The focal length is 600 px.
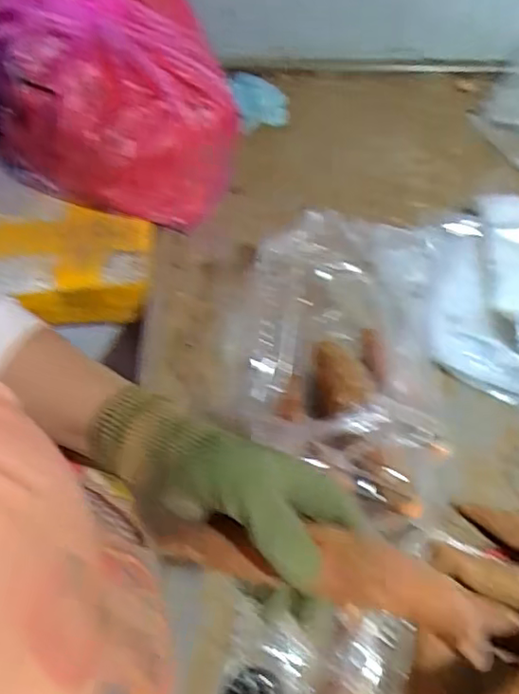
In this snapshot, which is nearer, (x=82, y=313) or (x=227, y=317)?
(x=227, y=317)

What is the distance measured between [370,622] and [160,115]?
1.779 ft

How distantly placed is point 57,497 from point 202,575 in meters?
0.289

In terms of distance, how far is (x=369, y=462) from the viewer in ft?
1.632

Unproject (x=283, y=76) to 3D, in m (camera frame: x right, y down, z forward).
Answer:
(0.035, -0.402, 0.935)

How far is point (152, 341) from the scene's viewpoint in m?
0.684

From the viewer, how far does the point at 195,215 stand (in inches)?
29.14

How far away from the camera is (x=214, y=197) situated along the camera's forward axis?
76.9 centimetres

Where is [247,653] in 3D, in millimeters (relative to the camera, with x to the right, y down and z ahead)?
(-10, 259, 490)

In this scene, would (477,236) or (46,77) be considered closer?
(46,77)

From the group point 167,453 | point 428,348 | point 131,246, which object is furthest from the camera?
point 131,246

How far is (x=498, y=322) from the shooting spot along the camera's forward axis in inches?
26.50

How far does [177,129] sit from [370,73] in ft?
1.269

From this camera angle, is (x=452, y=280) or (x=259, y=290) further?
(x=452, y=280)

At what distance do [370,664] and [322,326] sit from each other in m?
0.305

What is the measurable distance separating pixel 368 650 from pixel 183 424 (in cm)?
25.0

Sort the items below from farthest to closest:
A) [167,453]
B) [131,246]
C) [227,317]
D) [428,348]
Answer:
1. [131,246]
2. [428,348]
3. [227,317]
4. [167,453]

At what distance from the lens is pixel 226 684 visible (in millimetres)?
477

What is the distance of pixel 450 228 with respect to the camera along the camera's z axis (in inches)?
28.96

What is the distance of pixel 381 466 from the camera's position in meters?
0.492

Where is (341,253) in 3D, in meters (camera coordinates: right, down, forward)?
(0.079, -0.089, 0.594)

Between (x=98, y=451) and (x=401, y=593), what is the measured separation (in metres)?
0.213

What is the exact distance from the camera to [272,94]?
0.850 meters
